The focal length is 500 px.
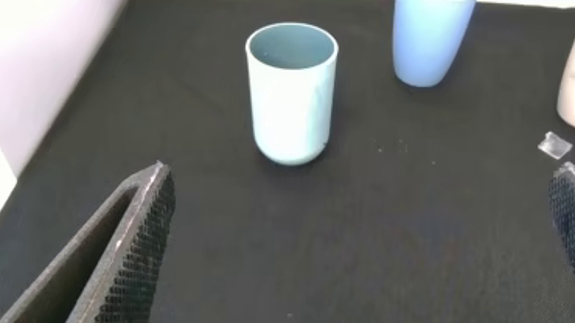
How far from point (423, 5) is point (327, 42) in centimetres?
11.6

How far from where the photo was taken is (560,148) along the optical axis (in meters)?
0.456

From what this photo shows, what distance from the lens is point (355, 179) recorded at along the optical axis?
17.00 inches

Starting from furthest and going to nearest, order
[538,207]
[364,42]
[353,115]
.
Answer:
[364,42] > [353,115] > [538,207]

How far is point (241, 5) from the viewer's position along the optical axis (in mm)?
683

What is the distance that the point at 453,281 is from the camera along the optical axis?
35.0cm

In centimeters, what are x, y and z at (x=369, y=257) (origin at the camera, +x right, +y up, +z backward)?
(6.1, -7.2, -36.9)

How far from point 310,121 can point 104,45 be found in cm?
32.5

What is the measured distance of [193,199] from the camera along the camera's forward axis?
1.363 feet

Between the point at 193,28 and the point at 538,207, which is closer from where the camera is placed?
the point at 538,207

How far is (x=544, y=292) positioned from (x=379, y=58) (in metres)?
0.331

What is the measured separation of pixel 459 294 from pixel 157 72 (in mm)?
393

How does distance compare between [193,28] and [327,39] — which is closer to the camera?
[327,39]

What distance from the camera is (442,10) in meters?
0.457

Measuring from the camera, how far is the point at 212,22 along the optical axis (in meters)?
0.652

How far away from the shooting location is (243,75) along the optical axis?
0.557 meters

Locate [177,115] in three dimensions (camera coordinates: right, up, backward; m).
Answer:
(-0.106, 0.044, -0.504)
